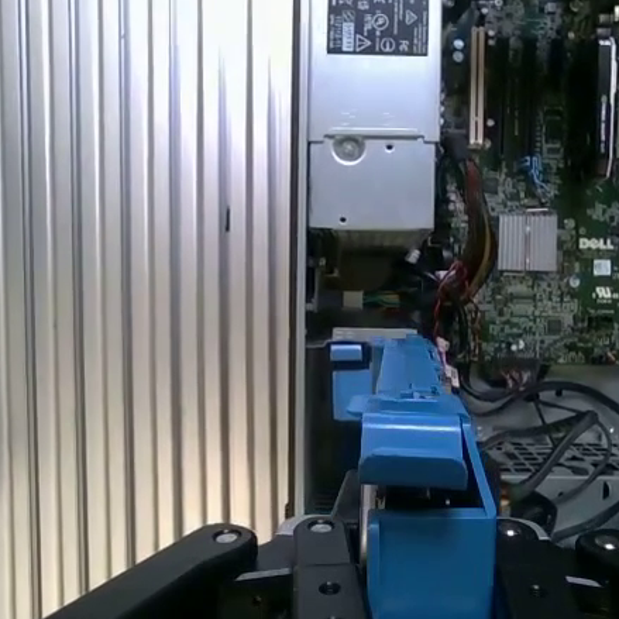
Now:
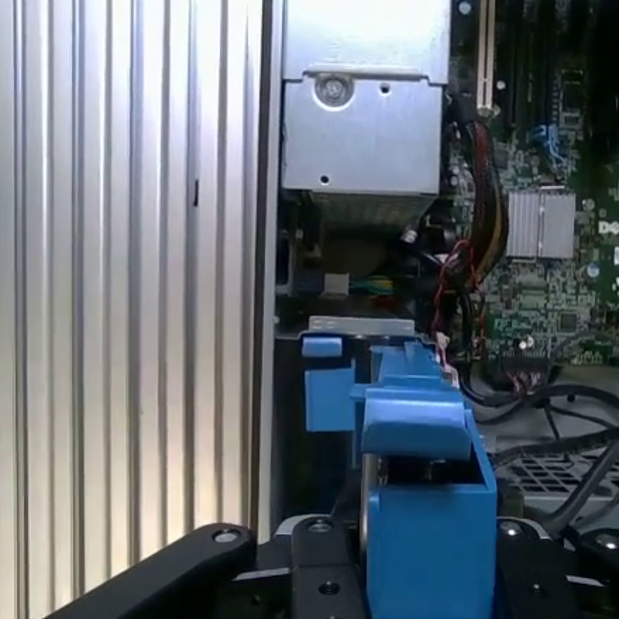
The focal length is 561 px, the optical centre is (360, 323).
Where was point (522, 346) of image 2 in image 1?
[514, 348]
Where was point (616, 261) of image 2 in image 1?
[595, 272]
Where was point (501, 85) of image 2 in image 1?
[490, 122]
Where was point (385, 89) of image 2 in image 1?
[390, 147]
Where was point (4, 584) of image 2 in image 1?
[68, 560]
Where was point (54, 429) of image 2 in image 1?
[108, 425]
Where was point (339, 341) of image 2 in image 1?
[359, 348]
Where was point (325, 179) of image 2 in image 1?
[343, 220]
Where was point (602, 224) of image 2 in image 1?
[582, 241]
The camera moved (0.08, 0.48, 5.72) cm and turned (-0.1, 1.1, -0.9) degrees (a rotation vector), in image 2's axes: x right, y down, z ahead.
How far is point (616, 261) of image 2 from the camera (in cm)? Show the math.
Match in image 1: (595, 272)
Lens distortion: small
Without the rotation = (595, 272) rotated by (0.1, -1.1, 0.9) degrees = (583, 275)
Shift in x = 583 - 616 = -33 px
Pixels from centre = 583 - 360 = 223 px
Depth = (focal length * move right - pixels from centre * move ahead) / shift = (561 * 0.08 - 223 * 5.72) / (-33) = (44.88 - 1275.56) / (-33) = -1230.68 / (-33) = 37.3 cm
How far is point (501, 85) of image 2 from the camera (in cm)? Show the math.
Match in image 1: (490, 122)
Lens distortion: small
Without the rotation = (490, 122) rotated by (0.1, -1.1, 0.9) degrees = (482, 124)
Shift in y = 124 - 85 = 39 px
Pixels from centre = 124 - 323 = -199 px
Depth = (focal length * move down - pixels from centre * move ahead) / shift = (561 * 0.48 - (-199) * 5.72) / 39 = (269.28 - (-1138.28)) / 39 = 1407.56 / 39 = 36.1 cm
